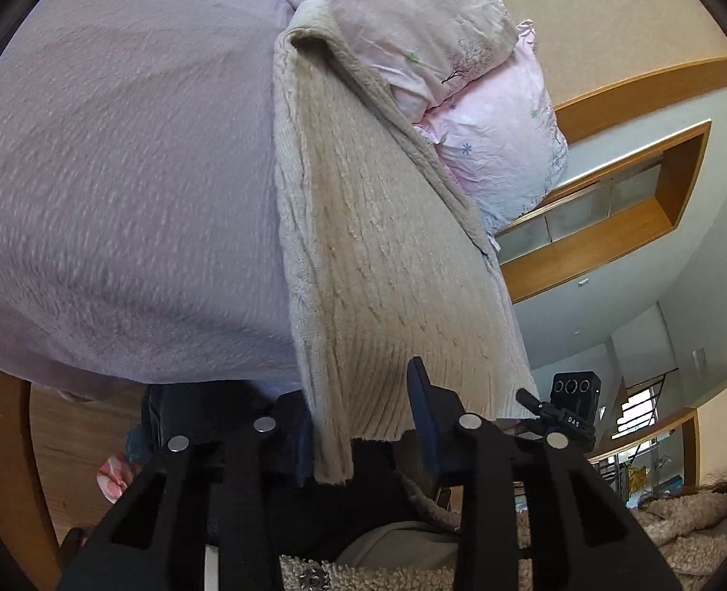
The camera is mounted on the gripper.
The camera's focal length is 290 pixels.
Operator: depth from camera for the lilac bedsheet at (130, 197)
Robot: Roughly 57 mm.
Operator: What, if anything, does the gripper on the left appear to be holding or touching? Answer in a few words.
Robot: The edge of a cream knitted garment
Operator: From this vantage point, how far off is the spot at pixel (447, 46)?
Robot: 349 mm, roughly.
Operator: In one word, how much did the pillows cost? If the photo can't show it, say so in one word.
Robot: Unknown
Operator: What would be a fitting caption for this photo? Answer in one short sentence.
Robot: Black grippers work with a cream cable-knit garment on the edge of a bed.
